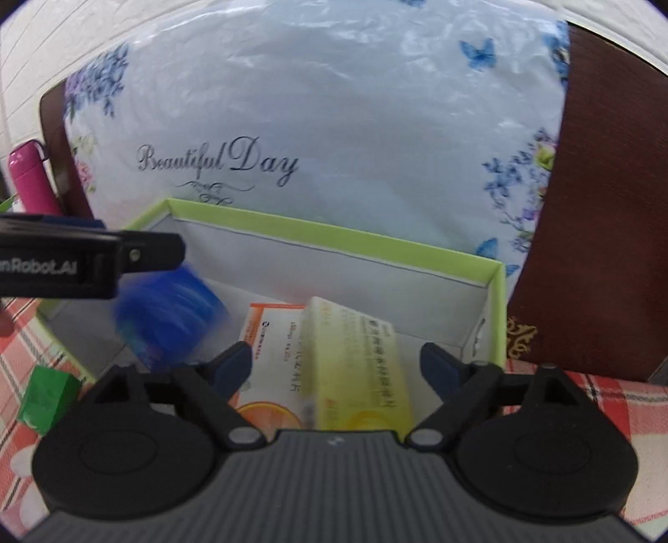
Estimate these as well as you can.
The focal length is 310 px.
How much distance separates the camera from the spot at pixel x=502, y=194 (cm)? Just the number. 15.6
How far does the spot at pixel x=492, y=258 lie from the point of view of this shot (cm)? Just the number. 18.0
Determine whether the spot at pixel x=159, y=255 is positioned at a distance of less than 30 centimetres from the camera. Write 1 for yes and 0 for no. 1
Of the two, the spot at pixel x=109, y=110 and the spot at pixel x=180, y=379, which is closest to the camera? spot at pixel x=180, y=379
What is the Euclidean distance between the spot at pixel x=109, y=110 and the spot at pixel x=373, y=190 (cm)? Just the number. 26.9
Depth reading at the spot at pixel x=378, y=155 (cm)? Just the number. 17.1
